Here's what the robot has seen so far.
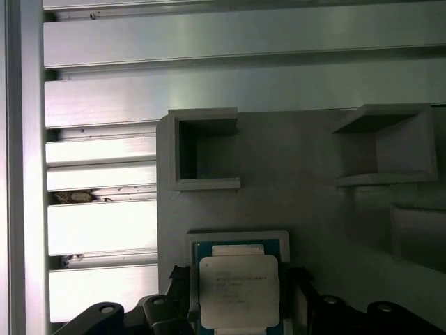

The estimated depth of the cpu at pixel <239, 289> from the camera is 14 centimeters.
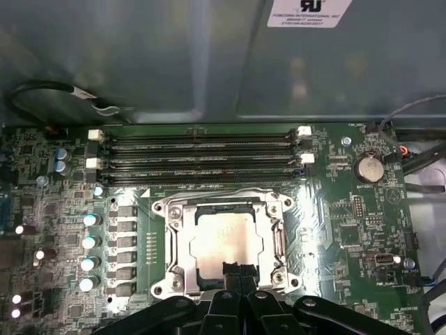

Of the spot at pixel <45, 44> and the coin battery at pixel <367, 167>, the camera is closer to the spot at pixel <45, 44>.
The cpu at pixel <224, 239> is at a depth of 19 centimeters.
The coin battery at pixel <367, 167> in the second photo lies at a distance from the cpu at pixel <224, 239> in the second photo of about 12 centimeters.
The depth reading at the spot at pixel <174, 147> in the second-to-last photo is 13 centimeters.
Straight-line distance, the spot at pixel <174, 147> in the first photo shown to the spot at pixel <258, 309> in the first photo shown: 9 centimeters.
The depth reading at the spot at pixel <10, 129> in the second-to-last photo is 17 centimeters.
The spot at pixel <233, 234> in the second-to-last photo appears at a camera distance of 15 centimeters.
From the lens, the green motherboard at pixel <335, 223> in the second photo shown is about 21 centimeters away.
